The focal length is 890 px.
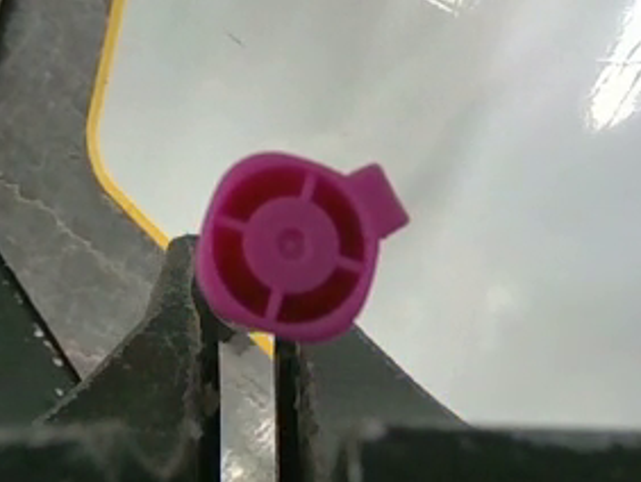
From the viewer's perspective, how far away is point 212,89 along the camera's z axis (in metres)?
0.341

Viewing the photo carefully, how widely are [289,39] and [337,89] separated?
0.026m

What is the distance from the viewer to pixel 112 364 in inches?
3.93

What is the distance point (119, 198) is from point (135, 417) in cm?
32.6

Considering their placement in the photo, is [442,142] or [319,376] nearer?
[319,376]

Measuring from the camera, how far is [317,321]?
78 mm

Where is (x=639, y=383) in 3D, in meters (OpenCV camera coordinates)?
(0.089, 0.039, 0.258)

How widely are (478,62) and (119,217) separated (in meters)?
0.228

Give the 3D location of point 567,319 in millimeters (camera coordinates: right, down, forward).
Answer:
(72, 22, 267)

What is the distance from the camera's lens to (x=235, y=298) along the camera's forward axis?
0.079 meters

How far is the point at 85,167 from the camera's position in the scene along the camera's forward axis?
0.445m

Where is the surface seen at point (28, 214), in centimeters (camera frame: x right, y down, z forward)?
(-15.2, -1.4, 45.3)

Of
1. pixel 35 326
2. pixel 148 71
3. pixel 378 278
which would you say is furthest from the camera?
pixel 35 326

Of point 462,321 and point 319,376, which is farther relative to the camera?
point 462,321

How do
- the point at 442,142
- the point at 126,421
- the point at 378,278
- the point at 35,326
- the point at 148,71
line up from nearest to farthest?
1. the point at 126,421
2. the point at 442,142
3. the point at 378,278
4. the point at 148,71
5. the point at 35,326

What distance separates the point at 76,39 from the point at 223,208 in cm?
41.8

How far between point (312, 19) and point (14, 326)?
239 millimetres

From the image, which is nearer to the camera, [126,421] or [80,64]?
[126,421]

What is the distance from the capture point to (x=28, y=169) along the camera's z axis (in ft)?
1.505

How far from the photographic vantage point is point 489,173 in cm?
27.0

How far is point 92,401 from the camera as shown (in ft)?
0.292

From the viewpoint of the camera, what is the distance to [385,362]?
103 mm

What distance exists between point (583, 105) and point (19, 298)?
12.09 inches
